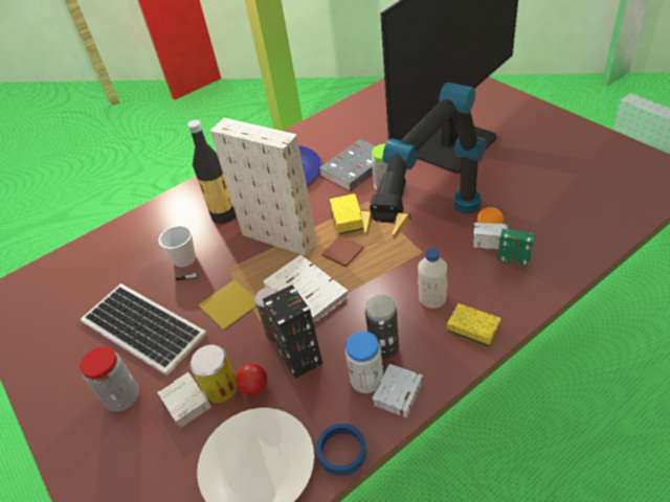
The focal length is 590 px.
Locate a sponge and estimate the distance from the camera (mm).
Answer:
(347,213), 1544 mm

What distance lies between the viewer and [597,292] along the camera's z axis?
2372mm

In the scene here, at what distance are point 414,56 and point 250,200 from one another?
519 millimetres

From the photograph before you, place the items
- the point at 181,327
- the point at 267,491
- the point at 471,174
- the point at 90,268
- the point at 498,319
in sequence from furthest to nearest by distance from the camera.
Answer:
the point at 90,268 > the point at 471,174 > the point at 181,327 > the point at 498,319 > the point at 267,491

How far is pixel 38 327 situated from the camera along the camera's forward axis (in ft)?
4.729

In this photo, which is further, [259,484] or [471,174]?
[471,174]

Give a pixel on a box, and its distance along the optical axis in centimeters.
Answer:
(266,184), 138.7 centimeters

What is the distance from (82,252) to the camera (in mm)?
1618

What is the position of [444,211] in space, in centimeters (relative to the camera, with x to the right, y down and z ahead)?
(28.9, -10.4, 156.5)

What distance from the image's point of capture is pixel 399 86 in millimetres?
1392

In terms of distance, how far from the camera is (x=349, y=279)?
143.4 cm

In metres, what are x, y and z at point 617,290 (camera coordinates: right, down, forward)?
(1.128, 0.157, 2.368)

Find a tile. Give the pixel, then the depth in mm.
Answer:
[228, 304], 1419 mm

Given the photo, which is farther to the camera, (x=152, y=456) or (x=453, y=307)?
(x=453, y=307)

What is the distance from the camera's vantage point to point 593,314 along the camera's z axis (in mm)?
2300

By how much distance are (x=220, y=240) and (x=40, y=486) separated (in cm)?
120.9

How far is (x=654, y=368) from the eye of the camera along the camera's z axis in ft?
6.909

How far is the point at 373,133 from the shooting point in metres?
1.856

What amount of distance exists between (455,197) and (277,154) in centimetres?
51.4

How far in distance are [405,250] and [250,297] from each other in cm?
40.0
